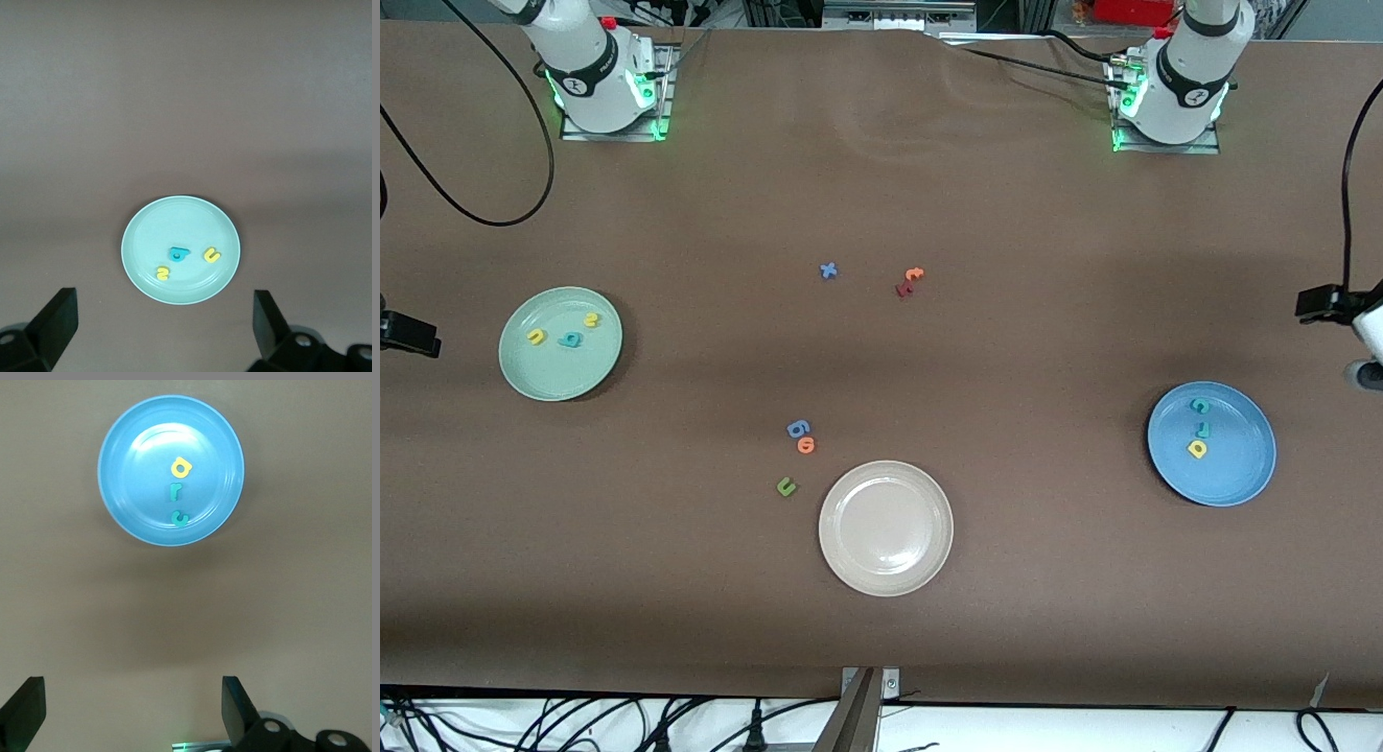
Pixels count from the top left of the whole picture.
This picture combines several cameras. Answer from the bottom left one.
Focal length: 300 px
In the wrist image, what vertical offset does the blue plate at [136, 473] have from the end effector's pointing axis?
Up: 17.5 centimetres
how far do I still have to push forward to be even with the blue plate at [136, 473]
27.8 centimetres
